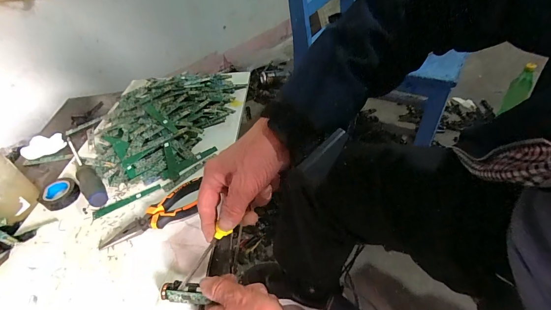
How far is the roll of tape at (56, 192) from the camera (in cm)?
45.6
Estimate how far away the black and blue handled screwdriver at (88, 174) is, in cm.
48.2
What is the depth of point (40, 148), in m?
0.549
